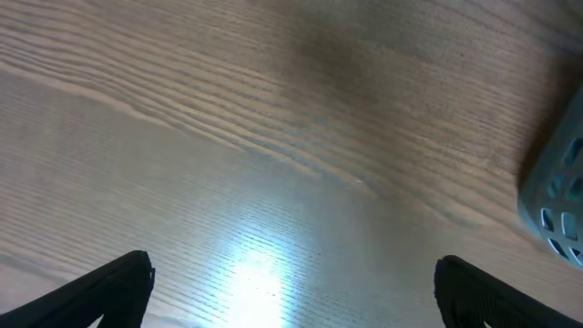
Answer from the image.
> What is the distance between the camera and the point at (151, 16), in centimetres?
29.5 centimetres
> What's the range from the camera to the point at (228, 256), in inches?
11.7 inches
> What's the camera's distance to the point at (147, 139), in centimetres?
29.8 centimetres
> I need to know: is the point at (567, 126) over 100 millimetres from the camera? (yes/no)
yes
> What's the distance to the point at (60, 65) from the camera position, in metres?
0.299 metres
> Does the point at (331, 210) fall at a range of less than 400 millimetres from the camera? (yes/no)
yes
